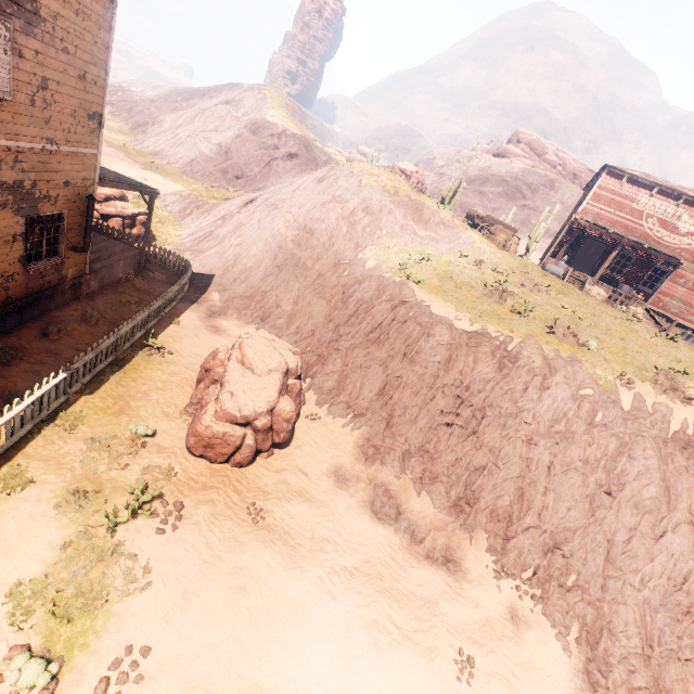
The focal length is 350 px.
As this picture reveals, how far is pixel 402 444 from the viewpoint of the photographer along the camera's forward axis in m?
11.6

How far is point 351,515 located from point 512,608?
4464 millimetres

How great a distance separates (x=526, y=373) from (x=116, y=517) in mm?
11622

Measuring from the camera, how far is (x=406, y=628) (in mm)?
7242

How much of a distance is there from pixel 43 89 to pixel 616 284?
91.9ft

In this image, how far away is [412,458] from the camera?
11.3 metres

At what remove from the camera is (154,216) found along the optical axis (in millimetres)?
23672

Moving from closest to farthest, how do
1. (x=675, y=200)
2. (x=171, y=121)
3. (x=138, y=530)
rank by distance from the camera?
(x=138, y=530), (x=675, y=200), (x=171, y=121)

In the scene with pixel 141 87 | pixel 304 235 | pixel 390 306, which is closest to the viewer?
pixel 390 306

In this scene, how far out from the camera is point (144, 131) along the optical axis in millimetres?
52188

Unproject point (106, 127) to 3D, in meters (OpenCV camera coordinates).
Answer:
(-33.92, -31.01, 49.00)

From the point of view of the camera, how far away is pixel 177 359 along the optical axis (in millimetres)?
11672

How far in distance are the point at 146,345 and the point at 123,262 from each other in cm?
493

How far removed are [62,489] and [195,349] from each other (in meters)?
6.37

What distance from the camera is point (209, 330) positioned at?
14055 mm

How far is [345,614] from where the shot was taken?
22.9 ft

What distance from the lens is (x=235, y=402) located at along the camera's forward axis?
346 inches

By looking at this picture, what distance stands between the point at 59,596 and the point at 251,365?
5843 mm

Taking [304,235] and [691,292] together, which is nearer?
[304,235]

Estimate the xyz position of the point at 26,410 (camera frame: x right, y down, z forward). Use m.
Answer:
(-6.74, 1.33, 7.30)

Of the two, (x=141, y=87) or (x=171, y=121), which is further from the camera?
(x=141, y=87)

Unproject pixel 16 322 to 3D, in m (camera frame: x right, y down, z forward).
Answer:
(-9.40, -0.69, 9.88)

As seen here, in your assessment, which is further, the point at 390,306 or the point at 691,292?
the point at 691,292
